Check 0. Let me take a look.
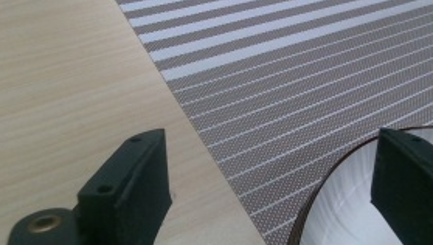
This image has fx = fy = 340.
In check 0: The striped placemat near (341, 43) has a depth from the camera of 290 millimeters.
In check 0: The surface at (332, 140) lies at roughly 223 millimeters from the camera.
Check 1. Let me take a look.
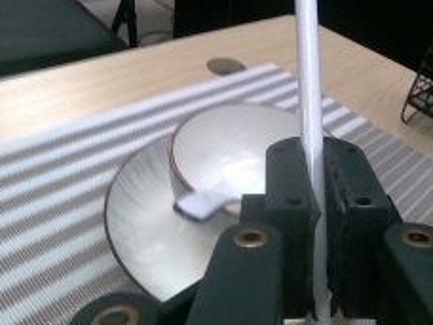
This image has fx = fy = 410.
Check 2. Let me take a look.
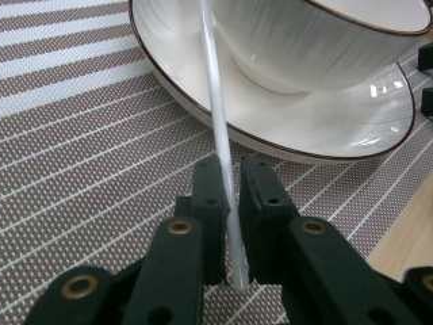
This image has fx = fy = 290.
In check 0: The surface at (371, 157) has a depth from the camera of 166 millimeters.
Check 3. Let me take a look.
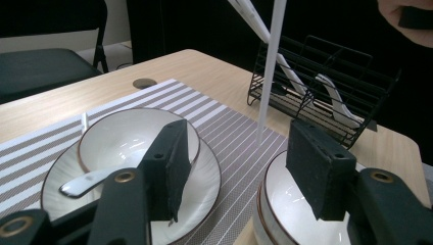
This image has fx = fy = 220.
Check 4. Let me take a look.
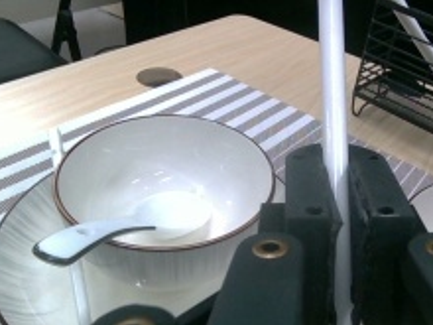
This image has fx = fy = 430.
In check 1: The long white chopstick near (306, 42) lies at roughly 107 millimeters from the camera.
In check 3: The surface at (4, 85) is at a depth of 739 millimeters.
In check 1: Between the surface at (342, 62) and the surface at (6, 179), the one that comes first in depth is the surface at (6, 179).
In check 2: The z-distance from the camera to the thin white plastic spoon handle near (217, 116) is 112 millimeters.
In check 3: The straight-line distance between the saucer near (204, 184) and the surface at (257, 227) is 85 millimeters.
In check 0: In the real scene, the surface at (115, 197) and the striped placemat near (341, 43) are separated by 275 millimeters, point to point.
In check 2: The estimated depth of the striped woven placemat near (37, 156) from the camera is 122 millimeters.
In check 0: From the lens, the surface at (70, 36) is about 268 millimeters away.
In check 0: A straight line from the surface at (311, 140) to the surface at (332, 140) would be 15 millimeters long.
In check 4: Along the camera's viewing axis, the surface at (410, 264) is 66 millimeters out.
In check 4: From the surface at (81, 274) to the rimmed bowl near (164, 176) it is 75 millimeters.
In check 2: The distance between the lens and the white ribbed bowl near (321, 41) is 123 millimeters.
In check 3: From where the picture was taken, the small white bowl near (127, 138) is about 257 millimeters away.
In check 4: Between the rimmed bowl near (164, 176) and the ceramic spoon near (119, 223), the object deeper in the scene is the rimmed bowl.
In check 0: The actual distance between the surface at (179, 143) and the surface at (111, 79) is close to 73 millimeters.
